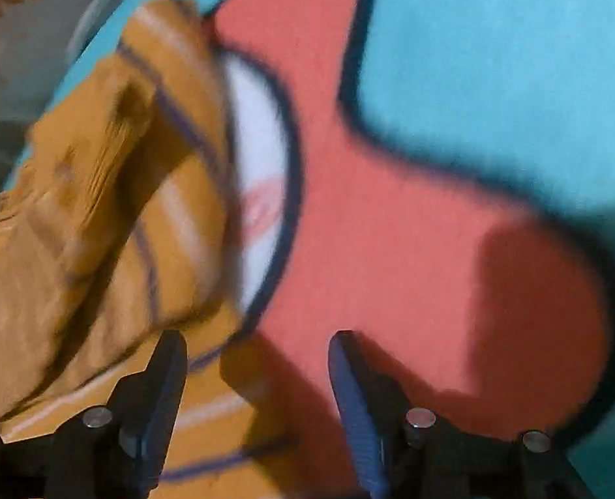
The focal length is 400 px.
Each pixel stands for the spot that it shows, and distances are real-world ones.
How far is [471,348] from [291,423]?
5.7 centimetres

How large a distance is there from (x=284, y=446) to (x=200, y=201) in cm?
8.5

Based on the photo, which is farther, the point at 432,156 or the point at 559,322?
the point at 432,156

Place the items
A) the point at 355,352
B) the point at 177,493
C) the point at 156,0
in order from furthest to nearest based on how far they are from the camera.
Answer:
the point at 156,0 > the point at 177,493 > the point at 355,352

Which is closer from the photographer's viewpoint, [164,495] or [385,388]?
[385,388]

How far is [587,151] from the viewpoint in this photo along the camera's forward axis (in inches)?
2.96

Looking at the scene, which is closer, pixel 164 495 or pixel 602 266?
pixel 602 266

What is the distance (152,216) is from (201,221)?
24 mm

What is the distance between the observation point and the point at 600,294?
73mm

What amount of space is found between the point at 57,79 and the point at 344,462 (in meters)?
0.368

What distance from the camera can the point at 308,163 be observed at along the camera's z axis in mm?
119

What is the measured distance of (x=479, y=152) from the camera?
0.297 feet

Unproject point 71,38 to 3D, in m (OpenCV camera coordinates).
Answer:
(-0.189, -0.174, 0.253)

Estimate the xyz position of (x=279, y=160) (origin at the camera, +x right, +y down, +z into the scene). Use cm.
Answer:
(-0.9, -2.8, 12.6)

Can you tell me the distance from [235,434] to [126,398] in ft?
0.162

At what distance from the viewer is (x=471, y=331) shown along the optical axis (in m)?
0.089

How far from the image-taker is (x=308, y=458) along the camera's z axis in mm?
108

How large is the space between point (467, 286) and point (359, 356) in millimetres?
31

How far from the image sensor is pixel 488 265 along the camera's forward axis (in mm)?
89

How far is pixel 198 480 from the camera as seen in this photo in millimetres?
123

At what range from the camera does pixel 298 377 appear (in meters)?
0.111

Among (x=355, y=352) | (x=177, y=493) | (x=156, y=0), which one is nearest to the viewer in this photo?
(x=355, y=352)

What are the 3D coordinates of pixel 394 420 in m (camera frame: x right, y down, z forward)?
(0.019, 0.036, 0.078)
